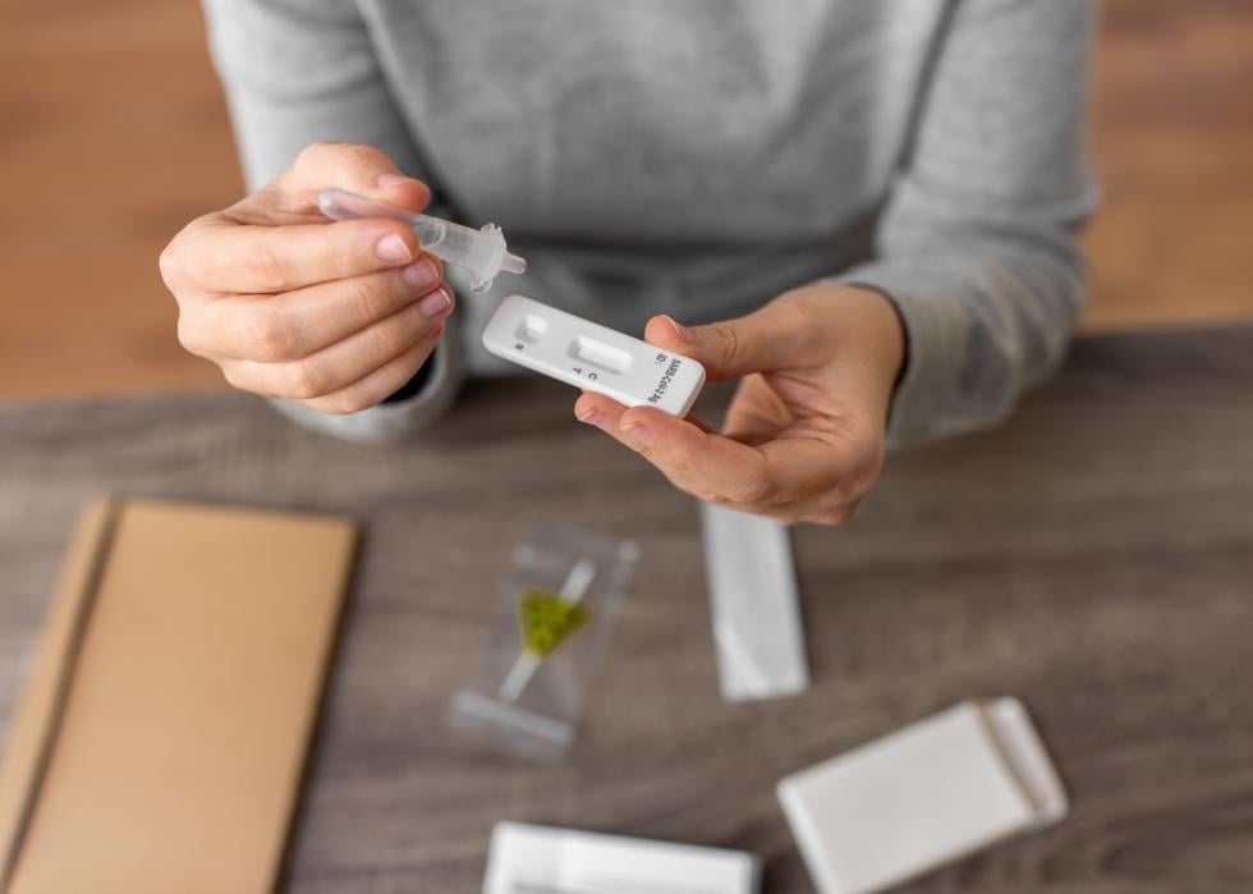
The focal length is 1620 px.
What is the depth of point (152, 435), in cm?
65.2
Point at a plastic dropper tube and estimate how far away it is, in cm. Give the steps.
Position in the image: (435, 235)
Edge pixels: (320, 195), (524, 269)
Size in the image = √((524 − 320)² + (269 − 195)²) = 217 px
Actual size ≈ 6.5 cm
Distance = focal length × actual size ÷ size in the image = 1620 × 6.5 ÷ 217 = 48.5 cm
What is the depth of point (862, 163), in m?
0.701
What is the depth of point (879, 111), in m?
0.679
